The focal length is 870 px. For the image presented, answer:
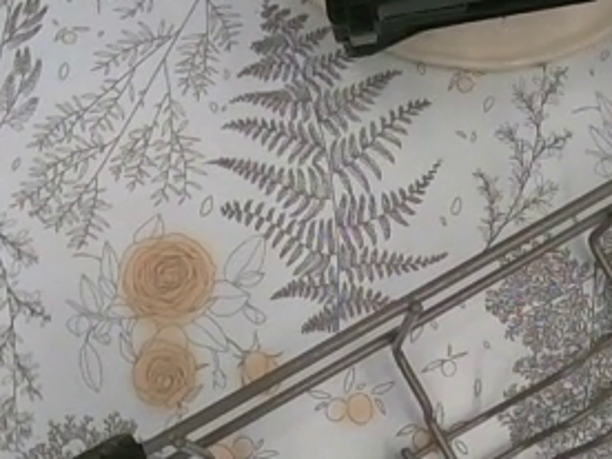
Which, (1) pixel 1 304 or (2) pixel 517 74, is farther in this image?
(2) pixel 517 74

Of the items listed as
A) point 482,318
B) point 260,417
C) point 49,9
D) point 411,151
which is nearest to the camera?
point 260,417

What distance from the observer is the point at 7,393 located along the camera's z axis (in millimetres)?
367

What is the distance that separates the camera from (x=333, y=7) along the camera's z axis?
317 mm

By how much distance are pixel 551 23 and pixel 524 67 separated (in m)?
0.025

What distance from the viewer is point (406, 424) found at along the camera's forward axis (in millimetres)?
357

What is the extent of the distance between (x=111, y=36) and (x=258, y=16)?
0.066 meters

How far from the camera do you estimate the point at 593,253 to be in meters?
0.366

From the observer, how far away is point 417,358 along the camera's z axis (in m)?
0.366

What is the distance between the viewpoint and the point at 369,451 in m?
0.354

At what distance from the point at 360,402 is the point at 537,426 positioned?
76 millimetres

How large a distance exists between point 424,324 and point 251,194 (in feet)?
0.311

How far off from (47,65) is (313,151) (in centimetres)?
12.4

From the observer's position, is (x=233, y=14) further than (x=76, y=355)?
Yes

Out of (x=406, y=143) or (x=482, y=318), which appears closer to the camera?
(x=482, y=318)

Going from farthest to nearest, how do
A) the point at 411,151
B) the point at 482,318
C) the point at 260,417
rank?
the point at 411,151
the point at 482,318
the point at 260,417

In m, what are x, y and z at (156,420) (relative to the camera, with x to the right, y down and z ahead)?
(-0.061, 0.079, 0.361)

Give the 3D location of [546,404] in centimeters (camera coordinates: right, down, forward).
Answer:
(10.2, 7.4, 35.7)

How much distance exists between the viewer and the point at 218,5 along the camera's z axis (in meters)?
0.420

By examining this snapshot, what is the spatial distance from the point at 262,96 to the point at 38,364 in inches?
5.96

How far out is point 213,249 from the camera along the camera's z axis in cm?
38.3

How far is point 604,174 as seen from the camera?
0.389m

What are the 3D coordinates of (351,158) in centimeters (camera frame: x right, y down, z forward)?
(2.1, -3.1, 39.5)
